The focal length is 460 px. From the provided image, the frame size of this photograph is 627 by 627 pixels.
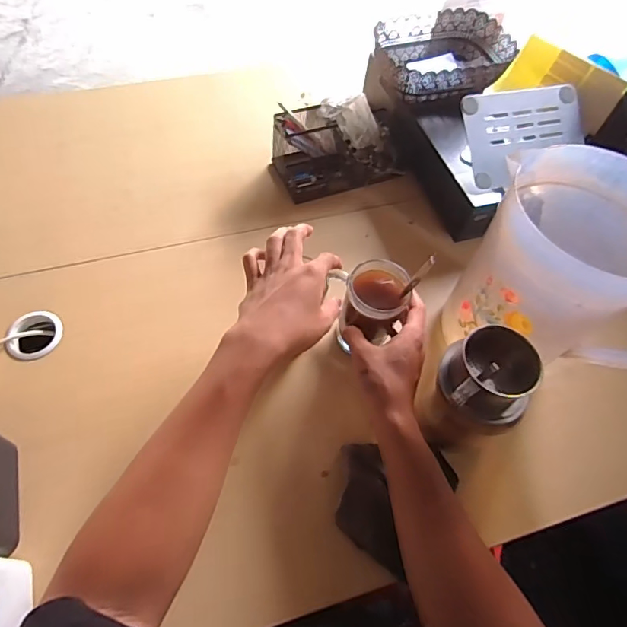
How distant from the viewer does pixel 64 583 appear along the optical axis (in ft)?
0.999

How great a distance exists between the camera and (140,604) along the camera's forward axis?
1.062 ft

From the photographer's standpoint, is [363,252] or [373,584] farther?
[363,252]

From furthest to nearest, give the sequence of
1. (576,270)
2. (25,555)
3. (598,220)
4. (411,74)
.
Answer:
1. (411,74)
2. (598,220)
3. (25,555)
4. (576,270)

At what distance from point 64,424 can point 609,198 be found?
64.7 cm

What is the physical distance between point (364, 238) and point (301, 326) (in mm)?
307

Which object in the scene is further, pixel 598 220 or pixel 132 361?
pixel 132 361

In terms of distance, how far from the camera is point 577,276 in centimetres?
39.9

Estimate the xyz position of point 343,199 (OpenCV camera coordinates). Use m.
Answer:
(0.046, -0.183, 0.728)

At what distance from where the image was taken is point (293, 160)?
28.06 inches

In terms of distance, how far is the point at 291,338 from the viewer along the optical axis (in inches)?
16.37

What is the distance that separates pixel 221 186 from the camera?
2.425 feet

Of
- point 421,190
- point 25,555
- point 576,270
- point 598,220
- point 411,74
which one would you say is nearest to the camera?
point 576,270

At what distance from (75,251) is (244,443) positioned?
0.365 meters

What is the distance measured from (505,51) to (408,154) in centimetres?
21.0

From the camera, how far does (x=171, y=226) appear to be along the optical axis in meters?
0.676

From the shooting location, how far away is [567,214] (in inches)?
21.57

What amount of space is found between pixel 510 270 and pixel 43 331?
55.8 cm

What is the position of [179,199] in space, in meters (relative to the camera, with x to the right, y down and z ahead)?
(-0.218, -0.185, 0.722)

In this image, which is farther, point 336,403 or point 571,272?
point 336,403

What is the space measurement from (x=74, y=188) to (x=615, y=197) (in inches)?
29.23

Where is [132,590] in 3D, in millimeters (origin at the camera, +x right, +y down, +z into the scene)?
(-126, 190, 320)

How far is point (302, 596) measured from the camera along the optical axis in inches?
17.97
